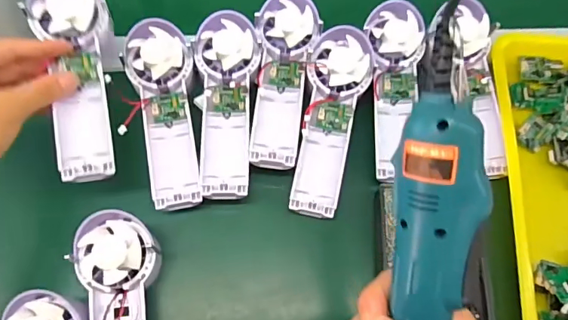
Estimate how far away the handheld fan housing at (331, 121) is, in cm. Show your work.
Opposite edges: (348, 25), (319, 219)
Actual span ≈ 18.5 cm
Apparent span = √((348 − 319)² + (219 − 25)²) = 196 px
Focal length ≈ 450 px
Depth = focal length × actual span / apparent span = 450 × 18.5 / 196 = 42.5 cm
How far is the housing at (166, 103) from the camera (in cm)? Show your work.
Opposite edges: (149, 18), (187, 208)
Actual span ≈ 17.9 cm
Apparent span = √((187 − 149)² + (208 − 18)²) = 194 px
Depth = focal length × actual span / apparent span = 450 × 17.9 / 194 = 41.5 cm
